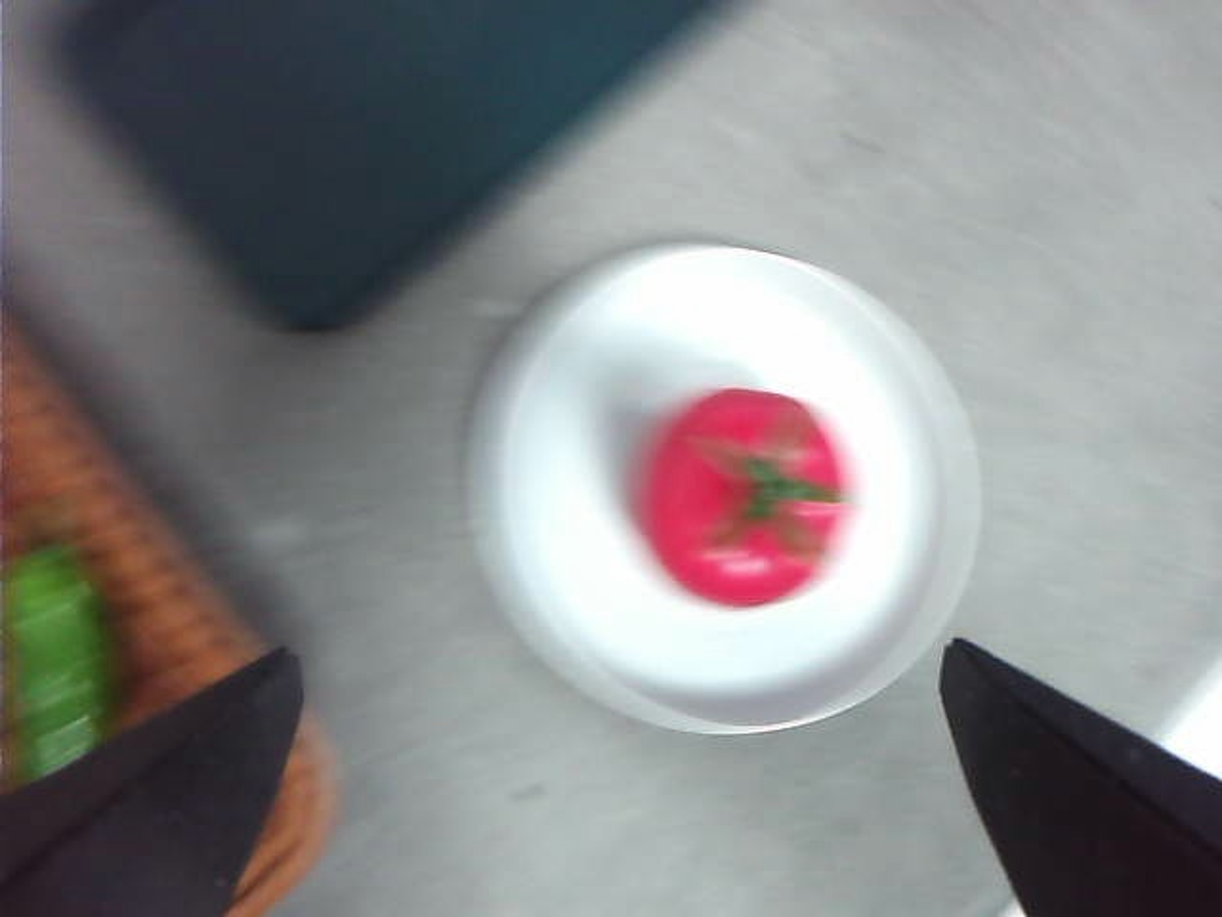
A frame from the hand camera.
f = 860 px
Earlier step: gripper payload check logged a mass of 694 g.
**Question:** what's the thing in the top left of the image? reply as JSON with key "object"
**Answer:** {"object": "dark flat item with rounded corners"}

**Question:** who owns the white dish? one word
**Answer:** Unknown

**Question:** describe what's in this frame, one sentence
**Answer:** A blurry overhead view between two dark gripper fingers shows a red tomato in a round white dish on a gray surface, with a dark flat object at the upper left and a brown woven item with something green at the left edge.

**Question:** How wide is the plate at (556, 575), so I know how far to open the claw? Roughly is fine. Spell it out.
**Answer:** Twenty-one centimetres

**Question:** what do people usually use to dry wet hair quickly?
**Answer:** a hair dryer

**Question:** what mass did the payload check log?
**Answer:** The payload check logged 694 g.

